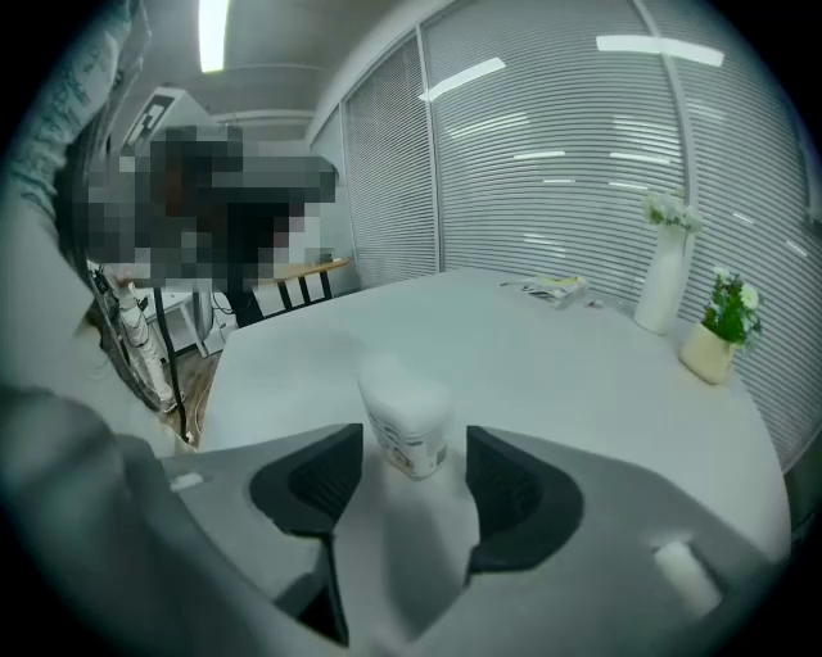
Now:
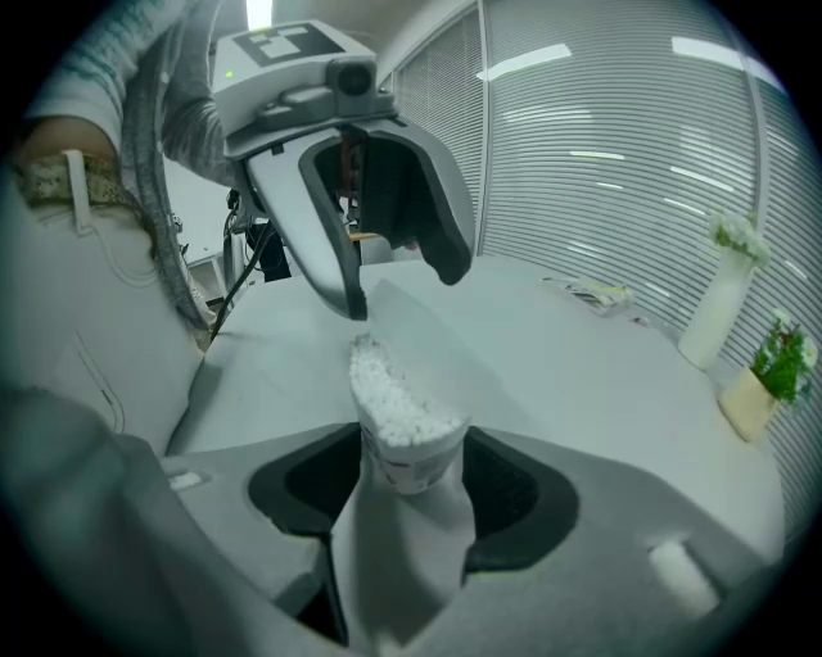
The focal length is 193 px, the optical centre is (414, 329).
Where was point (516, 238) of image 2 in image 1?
[474, 245]
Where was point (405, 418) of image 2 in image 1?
[405, 416]
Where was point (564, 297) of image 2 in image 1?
[521, 298]
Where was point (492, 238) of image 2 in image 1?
[451, 248]
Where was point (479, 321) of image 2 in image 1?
[449, 332]
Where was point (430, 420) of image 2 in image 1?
[421, 413]
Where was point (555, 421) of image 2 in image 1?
[524, 403]
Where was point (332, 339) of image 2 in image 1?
[324, 371]
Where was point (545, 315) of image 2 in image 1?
[506, 315]
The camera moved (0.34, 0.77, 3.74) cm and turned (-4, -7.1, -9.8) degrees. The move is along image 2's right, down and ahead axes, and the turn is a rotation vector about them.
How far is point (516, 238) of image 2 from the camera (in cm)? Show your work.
In image 1: (474, 245)
Lens distortion: too large to triangulate
Estimated depth ≈ 81.8 cm
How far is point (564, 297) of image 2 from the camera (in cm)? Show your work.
In image 1: (521, 298)
Lens distortion: too large to triangulate
Estimated depth ≈ 39.3 cm
